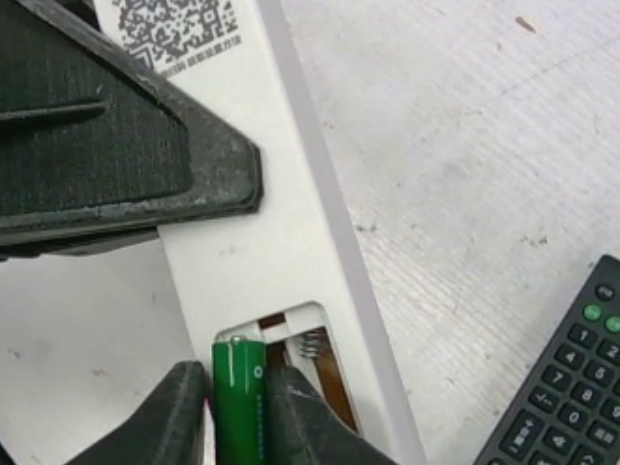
The arm must reach the green battery at pixel (240, 360), starting from the remote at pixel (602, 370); which direction across the image is that, right or left?
Left.
If the remote tows the green battery at pixel (240, 360) behind it, which way is the pair heading in the image, right or left?
Right.
Would the remote need a longer hook than the green battery at pixel (240, 360) to pull it in to the camera?
Yes.
